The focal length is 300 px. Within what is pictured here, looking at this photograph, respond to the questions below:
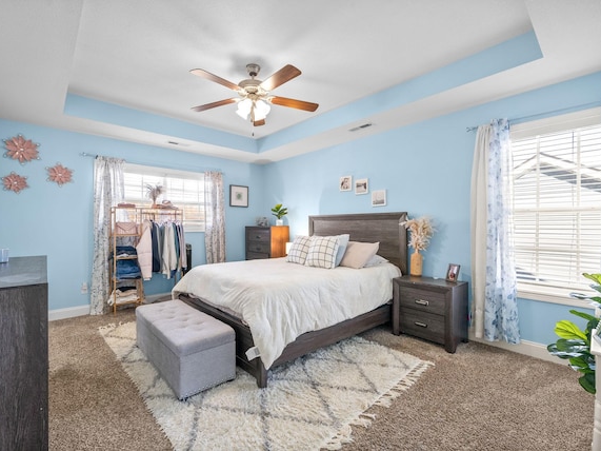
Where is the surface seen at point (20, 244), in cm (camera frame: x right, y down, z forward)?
(-345, 24, 354)

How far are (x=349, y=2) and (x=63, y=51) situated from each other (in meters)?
2.11

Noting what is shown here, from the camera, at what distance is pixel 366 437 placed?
1.77 metres

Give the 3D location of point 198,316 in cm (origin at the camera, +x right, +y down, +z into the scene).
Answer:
(-91, 81, 262)

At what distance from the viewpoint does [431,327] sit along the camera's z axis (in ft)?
10.3

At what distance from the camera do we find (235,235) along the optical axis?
5682 millimetres

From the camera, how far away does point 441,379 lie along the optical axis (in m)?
2.45

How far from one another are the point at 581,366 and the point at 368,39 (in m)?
2.54

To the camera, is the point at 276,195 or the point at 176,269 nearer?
the point at 176,269

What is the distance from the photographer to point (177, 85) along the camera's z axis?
10.4ft

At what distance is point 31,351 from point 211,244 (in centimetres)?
427

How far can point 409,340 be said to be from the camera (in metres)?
3.25

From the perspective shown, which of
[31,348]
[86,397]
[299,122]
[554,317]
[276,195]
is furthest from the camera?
[276,195]

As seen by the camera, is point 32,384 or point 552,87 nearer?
point 32,384

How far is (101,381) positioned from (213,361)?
94 cm

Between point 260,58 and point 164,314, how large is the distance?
2.46 meters

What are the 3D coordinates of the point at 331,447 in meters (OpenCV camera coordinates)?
(0.17, 1.24, 1.69)

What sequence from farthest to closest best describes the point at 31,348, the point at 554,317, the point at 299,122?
the point at 299,122 > the point at 554,317 > the point at 31,348

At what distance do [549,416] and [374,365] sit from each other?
3.85 feet

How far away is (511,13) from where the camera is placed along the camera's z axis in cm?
218

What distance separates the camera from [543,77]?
2686 millimetres

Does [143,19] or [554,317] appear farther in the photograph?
[554,317]

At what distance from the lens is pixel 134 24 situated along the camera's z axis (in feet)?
7.18
